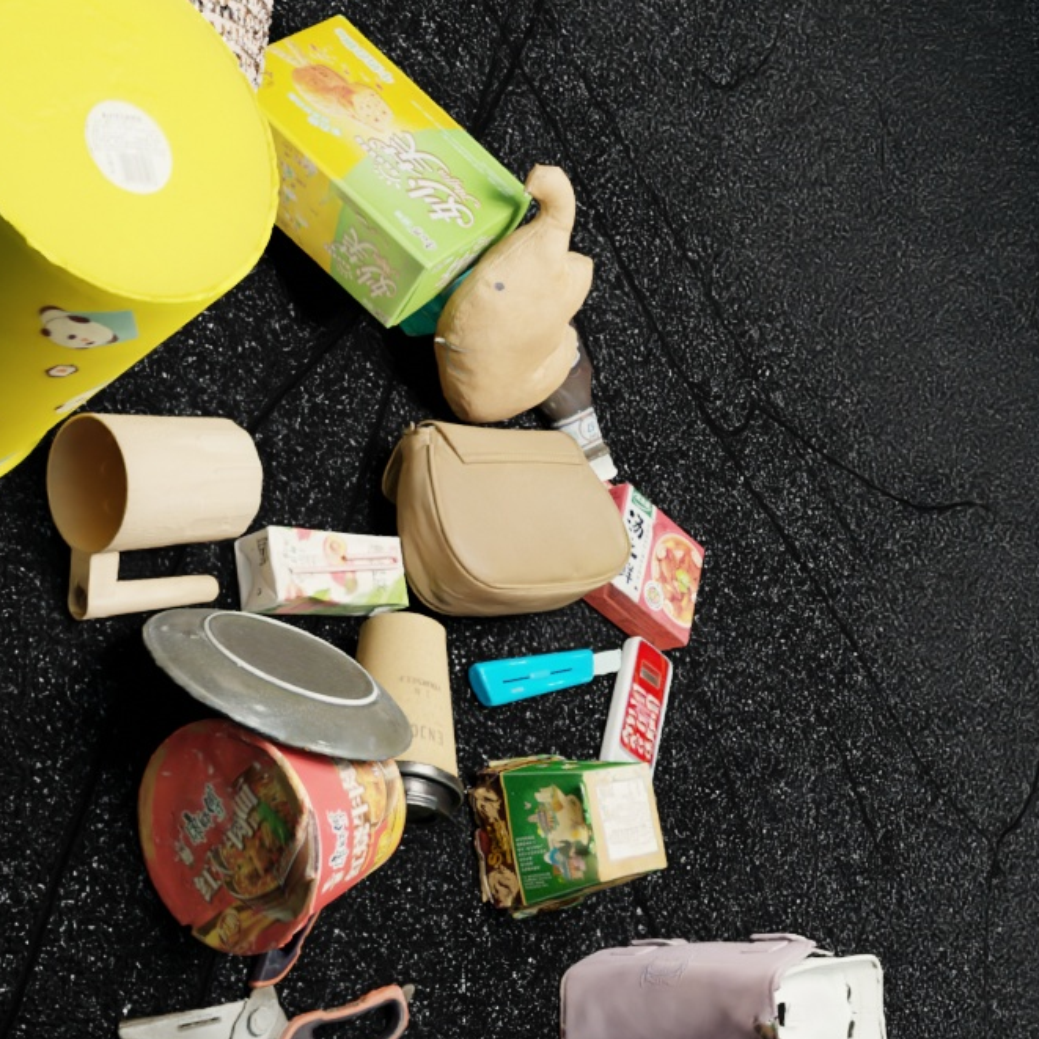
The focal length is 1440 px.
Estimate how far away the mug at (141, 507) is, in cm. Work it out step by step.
Edge pixels: (47, 502), (260, 502)
Real size: about 13.1 cm
Size in the image = 260 - 47 = 213 px
Depth = focal length * real size / size in the image = 1440 * 13.1 / 213 = 88.6 cm
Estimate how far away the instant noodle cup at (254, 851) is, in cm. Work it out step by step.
Edge pixels: (139, 833), (403, 833)
Real size: about 15.9 cm
Size in the image = 403 - 139 = 264 px
Depth = focal length * real size / size in the image = 1440 * 15.9 / 264 = 86.7 cm
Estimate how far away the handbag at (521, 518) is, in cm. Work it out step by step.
Edge pixels: (397, 527), (625, 527)
Real size: about 17.5 cm
Size in the image = 625 - 397 = 228 px
Depth = focal length * real size / size in the image = 1440 * 17.5 / 228 = 110.5 cm
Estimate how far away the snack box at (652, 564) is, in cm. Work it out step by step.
Edge pixels: (612, 485), (681, 647)
Real size: about 15.4 cm
Size in the image = sqrt((681 - 612)^2 + (647 - 485)^2) = 176 px
Depth = focal length * real size / size in the image = 1440 * 15.4 / 176 = 126.0 cm
